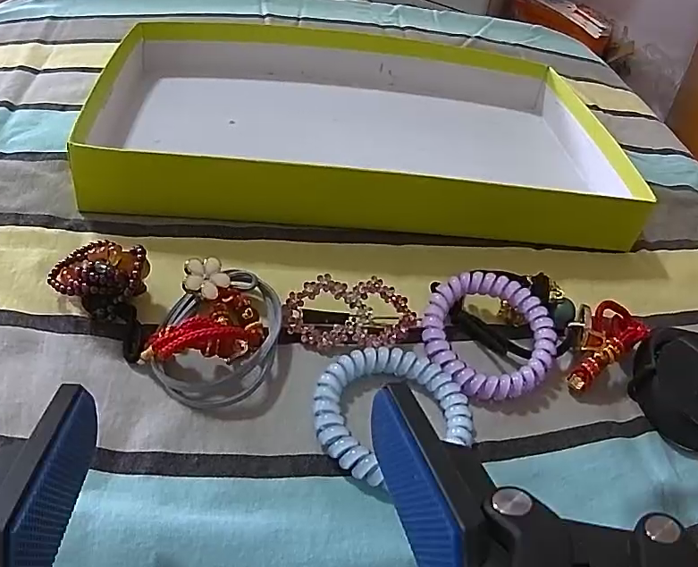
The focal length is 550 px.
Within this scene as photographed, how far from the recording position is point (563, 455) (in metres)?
0.178

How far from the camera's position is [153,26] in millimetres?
294

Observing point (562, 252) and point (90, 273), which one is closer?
point (90, 273)

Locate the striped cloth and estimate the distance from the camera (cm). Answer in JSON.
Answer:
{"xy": [208, 519], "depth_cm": 14.2}

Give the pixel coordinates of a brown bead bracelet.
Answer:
[96, 273]

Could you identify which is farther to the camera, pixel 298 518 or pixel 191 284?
pixel 191 284

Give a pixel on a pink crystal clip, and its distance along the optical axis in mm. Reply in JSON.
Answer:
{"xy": [357, 309], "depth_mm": 197}

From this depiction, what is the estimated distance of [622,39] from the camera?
1418mm

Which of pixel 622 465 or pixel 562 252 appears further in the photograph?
pixel 562 252

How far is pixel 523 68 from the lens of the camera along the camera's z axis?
0.343 meters

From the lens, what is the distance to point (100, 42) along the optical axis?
0.333 meters

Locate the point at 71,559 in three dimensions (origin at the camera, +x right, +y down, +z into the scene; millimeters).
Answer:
(-71, 77, 122)

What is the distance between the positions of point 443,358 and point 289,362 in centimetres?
5.4

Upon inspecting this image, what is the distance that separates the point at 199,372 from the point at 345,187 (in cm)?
9.2

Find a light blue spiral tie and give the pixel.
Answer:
(361, 402)

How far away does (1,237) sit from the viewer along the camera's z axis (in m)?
0.193

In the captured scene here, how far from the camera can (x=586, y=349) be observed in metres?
0.201

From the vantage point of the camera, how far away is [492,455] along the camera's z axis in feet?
0.573

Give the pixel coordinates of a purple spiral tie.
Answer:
[491,332]

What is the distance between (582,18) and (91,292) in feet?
5.233

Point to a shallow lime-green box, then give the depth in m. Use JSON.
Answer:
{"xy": [333, 189], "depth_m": 0.217}

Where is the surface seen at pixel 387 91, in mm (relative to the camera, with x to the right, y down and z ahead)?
(27, -119, 331)

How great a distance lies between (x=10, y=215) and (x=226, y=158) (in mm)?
100
